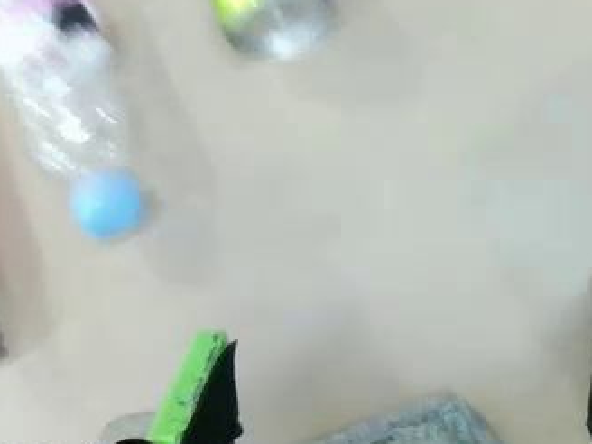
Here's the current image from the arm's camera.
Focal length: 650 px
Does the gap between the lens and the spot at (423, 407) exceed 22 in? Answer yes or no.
No.
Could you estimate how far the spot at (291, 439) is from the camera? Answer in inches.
11.6 in.
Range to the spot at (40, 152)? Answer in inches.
13.8 in.
